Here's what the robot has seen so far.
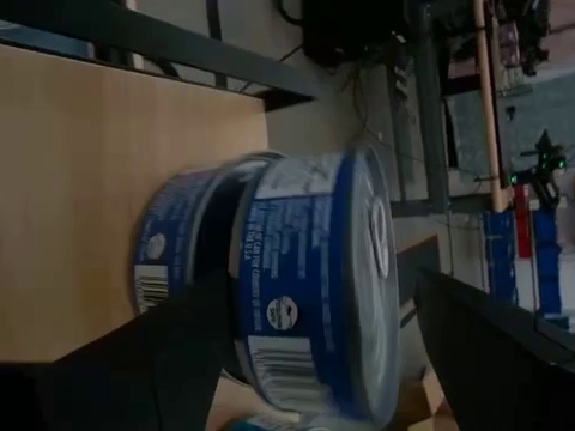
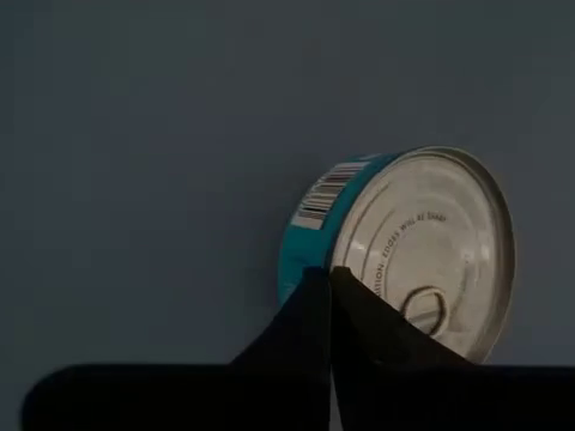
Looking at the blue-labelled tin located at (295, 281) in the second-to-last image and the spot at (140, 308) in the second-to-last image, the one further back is the spot at (140, 308) in the second-to-last image.
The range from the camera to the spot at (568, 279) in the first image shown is 3701 mm.
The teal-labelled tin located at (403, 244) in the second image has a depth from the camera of 128 mm.
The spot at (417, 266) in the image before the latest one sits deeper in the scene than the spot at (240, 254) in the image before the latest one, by 3242 mm.
